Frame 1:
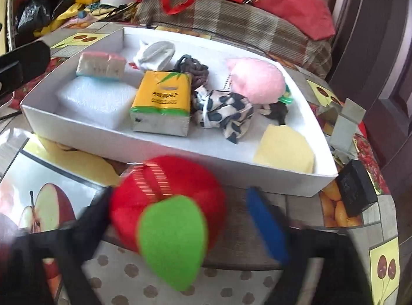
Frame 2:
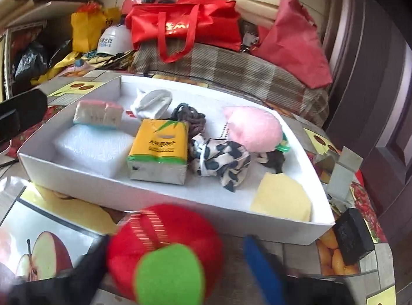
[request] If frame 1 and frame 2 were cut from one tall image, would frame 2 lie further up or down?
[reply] up
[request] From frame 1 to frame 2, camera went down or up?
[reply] up
